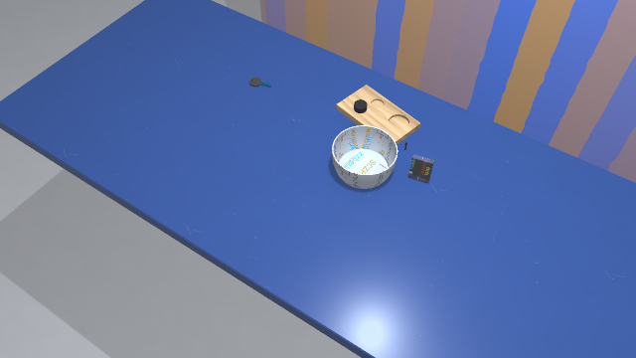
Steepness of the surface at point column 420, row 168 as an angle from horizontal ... 90 degrees
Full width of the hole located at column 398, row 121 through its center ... 4.1 cm
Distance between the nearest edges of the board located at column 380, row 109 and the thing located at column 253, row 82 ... 15.0 cm
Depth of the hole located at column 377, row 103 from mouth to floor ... 0.4 cm
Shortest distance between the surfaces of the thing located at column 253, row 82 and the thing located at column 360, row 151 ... 22.9 cm
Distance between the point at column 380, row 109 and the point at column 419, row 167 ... 17.9 cm
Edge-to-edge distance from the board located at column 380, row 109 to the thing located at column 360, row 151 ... 1.6 cm
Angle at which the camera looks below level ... 52 degrees
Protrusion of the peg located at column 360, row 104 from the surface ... 1.3 cm
